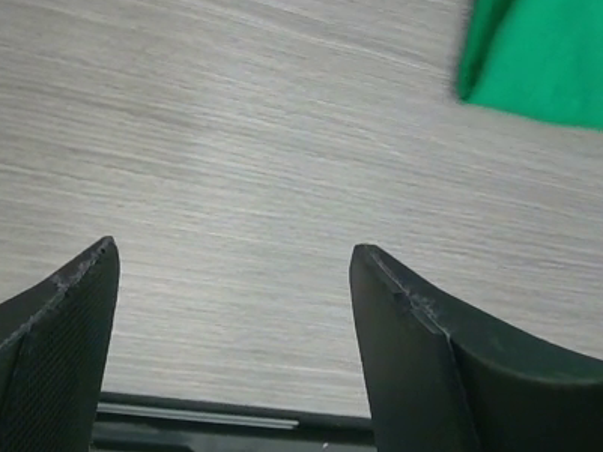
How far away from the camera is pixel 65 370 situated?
10.1cm

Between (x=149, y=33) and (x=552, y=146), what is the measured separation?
257 millimetres

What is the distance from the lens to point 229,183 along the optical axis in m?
0.323

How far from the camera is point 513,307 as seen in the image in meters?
0.409

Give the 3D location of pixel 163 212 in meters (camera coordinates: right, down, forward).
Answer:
(-0.075, -0.008, 0.316)

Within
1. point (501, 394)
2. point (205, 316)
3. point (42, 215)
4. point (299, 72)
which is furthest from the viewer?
point (205, 316)

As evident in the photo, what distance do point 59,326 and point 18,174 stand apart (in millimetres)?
221

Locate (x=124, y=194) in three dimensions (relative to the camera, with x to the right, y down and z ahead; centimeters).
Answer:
(-9.4, -1.7, 30.7)

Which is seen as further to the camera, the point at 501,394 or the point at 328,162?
the point at 328,162

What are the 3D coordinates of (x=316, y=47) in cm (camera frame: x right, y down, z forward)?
(0.8, -9.7, 31.6)

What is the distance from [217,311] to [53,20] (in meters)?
0.180

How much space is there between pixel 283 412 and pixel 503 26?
0.875 feet

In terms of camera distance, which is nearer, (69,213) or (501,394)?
(501,394)

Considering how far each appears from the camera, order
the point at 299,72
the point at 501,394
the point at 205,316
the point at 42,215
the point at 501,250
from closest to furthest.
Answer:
1. the point at 501,394
2. the point at 42,215
3. the point at 299,72
4. the point at 205,316
5. the point at 501,250

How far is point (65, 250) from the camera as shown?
305 millimetres

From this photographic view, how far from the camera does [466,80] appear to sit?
0.348 m

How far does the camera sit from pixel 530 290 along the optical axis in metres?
0.409

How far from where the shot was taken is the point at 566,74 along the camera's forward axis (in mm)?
364

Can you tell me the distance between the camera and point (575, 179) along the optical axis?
0.394 m

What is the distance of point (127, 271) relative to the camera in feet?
1.047

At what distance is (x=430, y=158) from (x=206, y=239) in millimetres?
141

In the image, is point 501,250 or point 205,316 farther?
point 501,250

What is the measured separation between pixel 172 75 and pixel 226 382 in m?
0.183
